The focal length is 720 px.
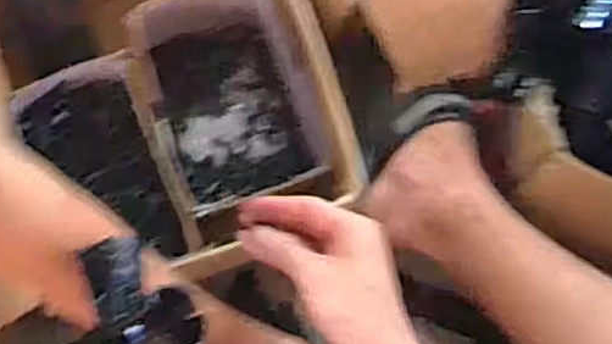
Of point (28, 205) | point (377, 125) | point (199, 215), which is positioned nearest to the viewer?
point (28, 205)

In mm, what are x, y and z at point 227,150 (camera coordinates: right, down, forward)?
(-82, -22, 741)

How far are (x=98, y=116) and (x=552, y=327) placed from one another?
433 millimetres

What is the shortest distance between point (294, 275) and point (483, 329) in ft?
0.872

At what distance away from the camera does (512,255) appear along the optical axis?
0.627 meters

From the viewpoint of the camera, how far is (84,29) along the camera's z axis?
0.712m

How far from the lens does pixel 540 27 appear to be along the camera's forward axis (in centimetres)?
69.2

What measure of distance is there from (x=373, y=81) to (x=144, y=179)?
0.239 metres

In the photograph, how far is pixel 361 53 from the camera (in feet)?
2.270

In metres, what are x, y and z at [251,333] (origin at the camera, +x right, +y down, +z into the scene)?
(-0.043, 0.123, 0.563)

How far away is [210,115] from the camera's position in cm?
75.2

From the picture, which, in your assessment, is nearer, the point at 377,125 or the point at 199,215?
the point at 199,215

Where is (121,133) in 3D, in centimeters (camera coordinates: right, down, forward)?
(-17.7, -3.7, 67.7)

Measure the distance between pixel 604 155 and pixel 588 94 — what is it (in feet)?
0.180

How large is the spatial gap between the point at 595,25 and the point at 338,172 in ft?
0.847

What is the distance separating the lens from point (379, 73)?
2.258 ft

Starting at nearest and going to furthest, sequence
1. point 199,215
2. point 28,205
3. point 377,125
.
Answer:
point 28,205 < point 199,215 < point 377,125

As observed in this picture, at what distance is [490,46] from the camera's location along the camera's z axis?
0.678m

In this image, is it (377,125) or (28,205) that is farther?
(377,125)

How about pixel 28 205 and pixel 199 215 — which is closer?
pixel 28 205

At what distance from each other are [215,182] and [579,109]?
1.128ft

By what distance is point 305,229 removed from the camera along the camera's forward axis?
0.515 meters

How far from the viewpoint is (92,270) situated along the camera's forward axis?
1.536 feet
